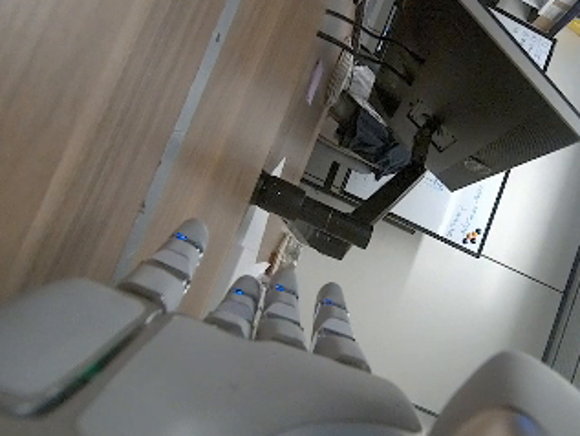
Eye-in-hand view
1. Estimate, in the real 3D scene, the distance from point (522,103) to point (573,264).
About 6.4 ft apart.
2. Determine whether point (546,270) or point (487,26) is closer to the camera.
Looks like point (487,26).
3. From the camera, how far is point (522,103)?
The camera is 2.1 ft from point (522,103).
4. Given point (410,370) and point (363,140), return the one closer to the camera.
Point (363,140) is closer to the camera.
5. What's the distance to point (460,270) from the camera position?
Somewhere near 7.0 ft.
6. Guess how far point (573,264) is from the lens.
6.8 ft.
